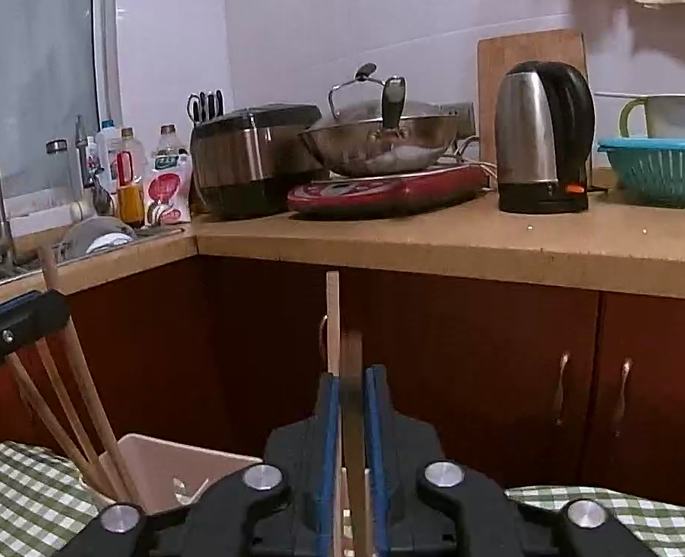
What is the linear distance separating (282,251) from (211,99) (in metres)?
0.665

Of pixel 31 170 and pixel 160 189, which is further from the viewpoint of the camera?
pixel 31 170

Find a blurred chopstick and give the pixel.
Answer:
[353,427]

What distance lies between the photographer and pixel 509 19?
0.888 metres

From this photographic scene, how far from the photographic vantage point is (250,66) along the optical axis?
4.799 feet

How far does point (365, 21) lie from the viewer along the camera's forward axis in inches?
44.54

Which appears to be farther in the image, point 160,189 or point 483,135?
point 160,189

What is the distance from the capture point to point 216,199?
97.7 centimetres

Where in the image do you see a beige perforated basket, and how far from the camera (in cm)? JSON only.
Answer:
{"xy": [167, 468], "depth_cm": 27.0}

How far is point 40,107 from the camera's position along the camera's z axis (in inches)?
47.59

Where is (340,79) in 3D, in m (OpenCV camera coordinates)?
(-0.008, -0.570, 1.241)

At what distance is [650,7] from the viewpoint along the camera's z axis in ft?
2.209

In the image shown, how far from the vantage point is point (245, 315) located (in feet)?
2.761

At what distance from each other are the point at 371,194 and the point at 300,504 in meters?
0.678

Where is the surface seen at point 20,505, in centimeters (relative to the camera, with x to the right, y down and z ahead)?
(-36.3, 25.6, 37.9)

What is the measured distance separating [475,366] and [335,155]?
48.1 cm

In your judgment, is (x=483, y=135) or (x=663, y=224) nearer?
(x=663, y=224)

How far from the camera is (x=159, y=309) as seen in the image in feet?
2.720

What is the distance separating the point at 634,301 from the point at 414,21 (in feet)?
3.091
